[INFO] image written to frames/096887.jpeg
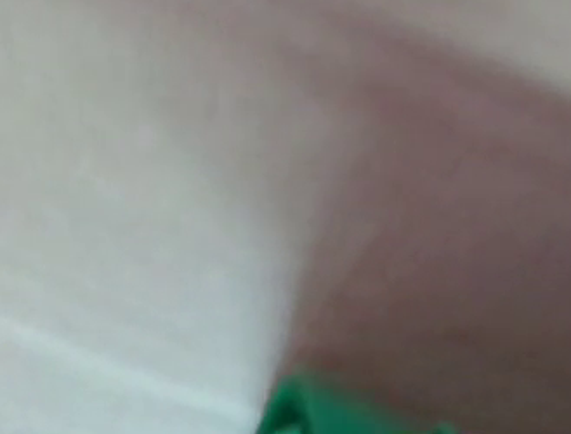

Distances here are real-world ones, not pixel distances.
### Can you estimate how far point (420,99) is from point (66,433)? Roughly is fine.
5 inches.

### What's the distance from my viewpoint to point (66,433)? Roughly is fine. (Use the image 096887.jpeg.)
7 inches.

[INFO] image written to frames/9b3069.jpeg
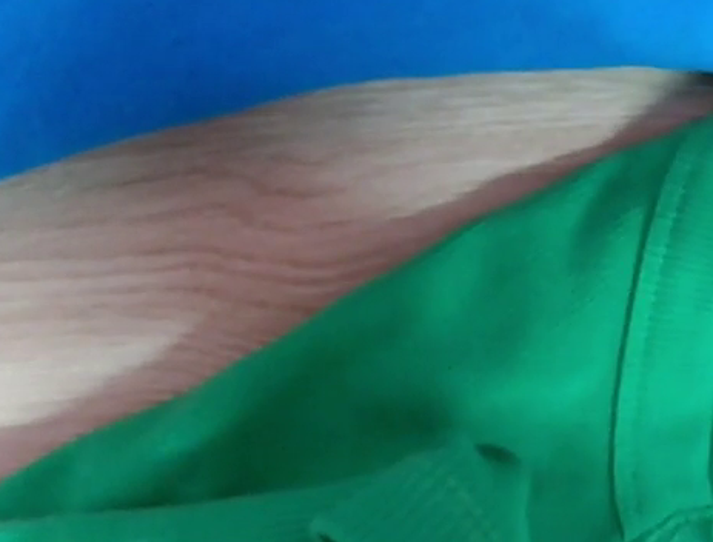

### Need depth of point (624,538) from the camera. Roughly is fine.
5 inches.

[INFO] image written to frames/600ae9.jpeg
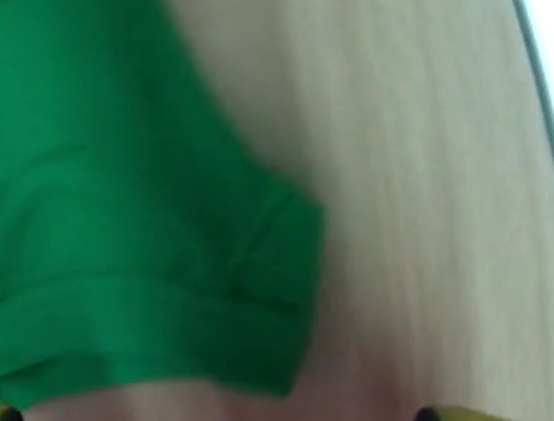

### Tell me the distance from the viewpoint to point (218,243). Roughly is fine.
6 inches.

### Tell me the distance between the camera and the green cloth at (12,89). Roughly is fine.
6 inches.

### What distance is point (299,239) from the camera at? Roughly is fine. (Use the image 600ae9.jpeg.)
6 inches.

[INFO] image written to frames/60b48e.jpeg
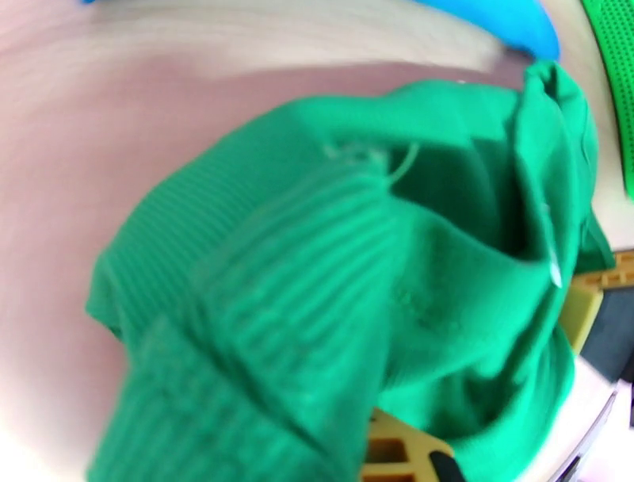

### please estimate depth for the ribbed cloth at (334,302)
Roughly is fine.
2 inches.

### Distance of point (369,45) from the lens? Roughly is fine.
4 inches.

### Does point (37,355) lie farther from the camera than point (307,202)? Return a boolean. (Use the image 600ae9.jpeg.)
True

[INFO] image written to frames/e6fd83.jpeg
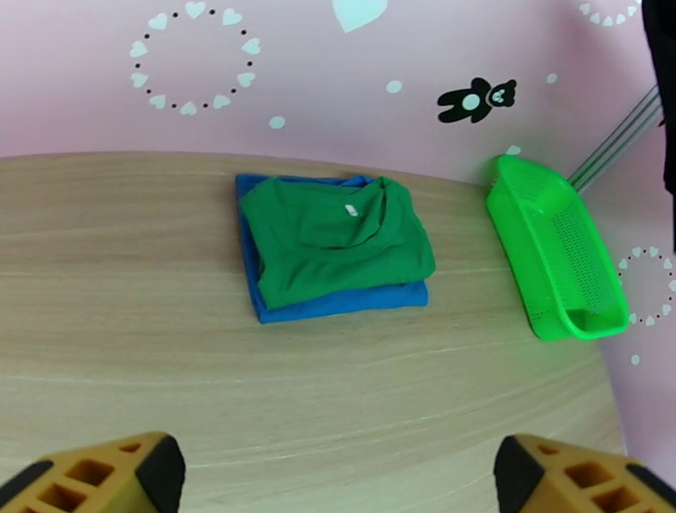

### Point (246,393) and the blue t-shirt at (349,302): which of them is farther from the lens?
The blue t-shirt at (349,302).

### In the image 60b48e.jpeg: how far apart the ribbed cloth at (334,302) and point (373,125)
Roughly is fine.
2 inches.

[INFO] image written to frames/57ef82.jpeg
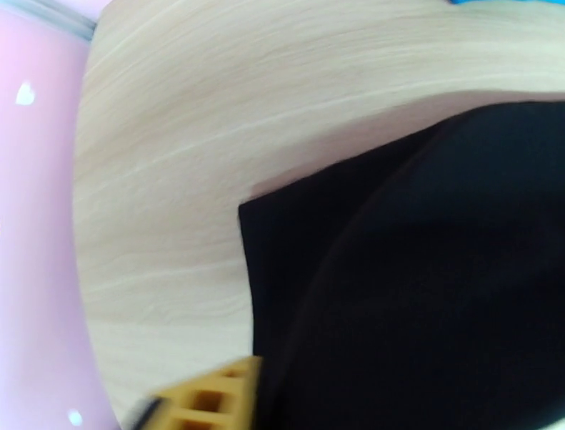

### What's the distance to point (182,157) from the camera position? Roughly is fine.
9 inches.

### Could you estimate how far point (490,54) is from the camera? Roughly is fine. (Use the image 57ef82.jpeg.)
6 inches.

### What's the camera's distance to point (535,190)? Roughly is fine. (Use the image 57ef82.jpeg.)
5 inches.

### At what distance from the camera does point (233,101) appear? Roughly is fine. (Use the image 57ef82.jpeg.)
8 inches.

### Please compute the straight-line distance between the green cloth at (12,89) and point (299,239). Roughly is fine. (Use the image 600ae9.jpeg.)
4 inches.

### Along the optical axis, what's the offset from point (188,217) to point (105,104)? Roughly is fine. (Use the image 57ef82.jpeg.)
2 inches.

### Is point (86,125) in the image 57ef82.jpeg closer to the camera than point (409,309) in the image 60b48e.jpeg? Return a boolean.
False

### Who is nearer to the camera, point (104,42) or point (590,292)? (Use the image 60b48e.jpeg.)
Point (104,42).

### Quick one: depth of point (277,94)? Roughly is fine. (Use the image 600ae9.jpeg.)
6 inches.

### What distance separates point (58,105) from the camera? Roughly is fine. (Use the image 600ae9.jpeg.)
6 inches.

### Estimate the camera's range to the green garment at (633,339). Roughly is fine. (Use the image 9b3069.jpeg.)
5 inches.

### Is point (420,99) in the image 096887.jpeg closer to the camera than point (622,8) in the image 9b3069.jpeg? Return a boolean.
False

